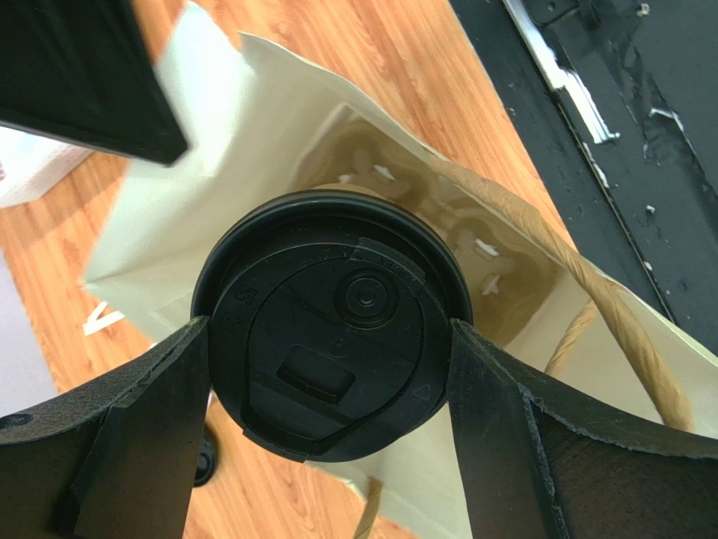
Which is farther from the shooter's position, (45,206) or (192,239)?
(45,206)

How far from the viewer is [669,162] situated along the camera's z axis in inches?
14.90

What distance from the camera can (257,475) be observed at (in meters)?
0.564

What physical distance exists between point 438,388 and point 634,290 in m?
0.327

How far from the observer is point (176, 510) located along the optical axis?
10.7 centimetres

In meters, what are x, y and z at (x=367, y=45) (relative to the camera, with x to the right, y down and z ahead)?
(0.008, -0.212, 0.462)

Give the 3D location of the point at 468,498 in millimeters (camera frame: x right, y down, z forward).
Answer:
(27, 58, 123)

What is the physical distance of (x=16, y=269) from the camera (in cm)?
69.7

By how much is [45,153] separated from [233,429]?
1.251ft

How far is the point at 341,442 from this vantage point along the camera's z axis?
147mm

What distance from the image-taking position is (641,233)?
0.392m

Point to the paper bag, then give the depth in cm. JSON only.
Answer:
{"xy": [220, 123], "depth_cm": 18.1}

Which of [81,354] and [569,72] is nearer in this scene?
[569,72]

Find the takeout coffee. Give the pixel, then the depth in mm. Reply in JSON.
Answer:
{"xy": [331, 325], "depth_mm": 138}

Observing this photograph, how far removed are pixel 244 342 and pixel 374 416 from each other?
4.5cm

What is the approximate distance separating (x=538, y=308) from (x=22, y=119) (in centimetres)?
32.7

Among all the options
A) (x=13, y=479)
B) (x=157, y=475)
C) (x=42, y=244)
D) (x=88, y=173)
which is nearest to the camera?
(x=13, y=479)

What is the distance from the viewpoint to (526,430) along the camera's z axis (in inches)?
3.46

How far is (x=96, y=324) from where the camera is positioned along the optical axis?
63.9 centimetres
